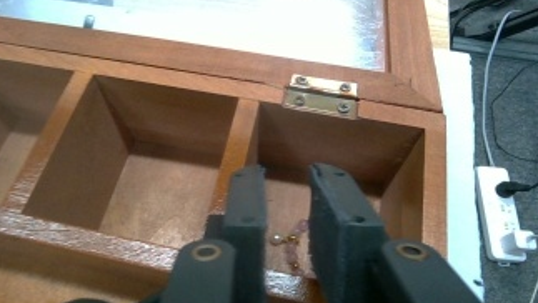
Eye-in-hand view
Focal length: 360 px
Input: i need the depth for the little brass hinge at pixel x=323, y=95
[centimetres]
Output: Maybe 13.0 cm.
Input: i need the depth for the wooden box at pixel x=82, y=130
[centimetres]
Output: Maybe 13.4 cm.
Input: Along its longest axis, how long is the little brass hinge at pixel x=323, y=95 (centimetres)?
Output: close to 2.6 cm
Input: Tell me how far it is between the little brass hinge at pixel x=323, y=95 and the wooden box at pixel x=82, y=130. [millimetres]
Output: 90 mm
